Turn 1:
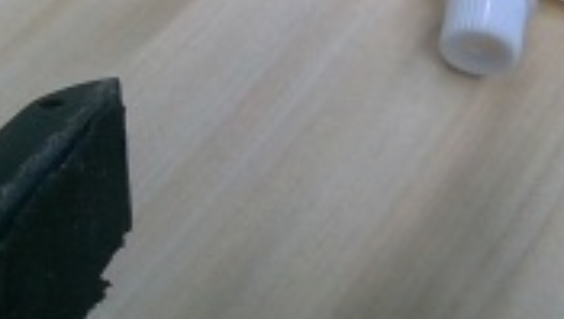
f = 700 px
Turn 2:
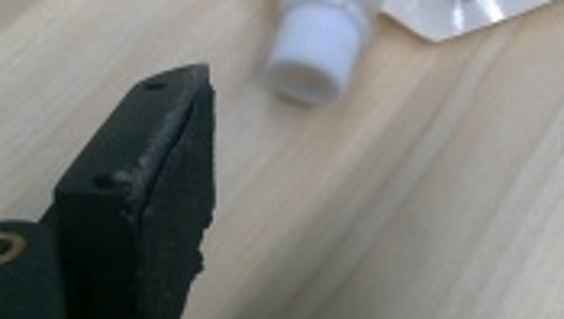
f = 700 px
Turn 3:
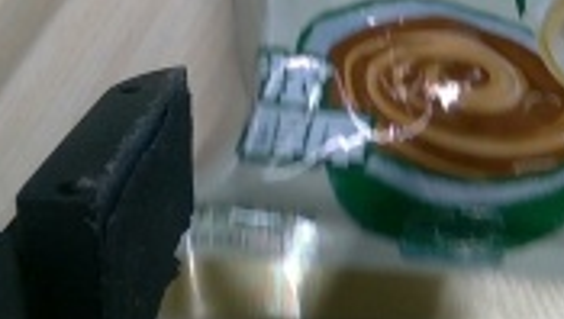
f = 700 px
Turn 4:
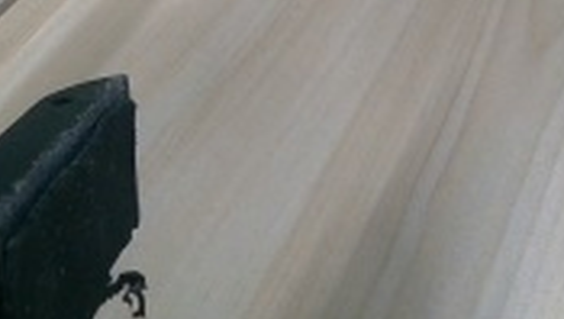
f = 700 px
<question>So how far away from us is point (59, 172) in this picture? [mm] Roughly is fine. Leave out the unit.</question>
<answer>77</answer>
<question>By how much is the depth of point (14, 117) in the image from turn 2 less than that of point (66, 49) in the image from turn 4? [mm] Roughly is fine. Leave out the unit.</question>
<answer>33</answer>
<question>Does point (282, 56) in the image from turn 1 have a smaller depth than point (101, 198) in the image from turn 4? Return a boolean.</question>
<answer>False</answer>
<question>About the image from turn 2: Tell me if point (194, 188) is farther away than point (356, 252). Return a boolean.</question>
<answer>False</answer>
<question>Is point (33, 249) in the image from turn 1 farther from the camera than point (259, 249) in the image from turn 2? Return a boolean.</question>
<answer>False</answer>
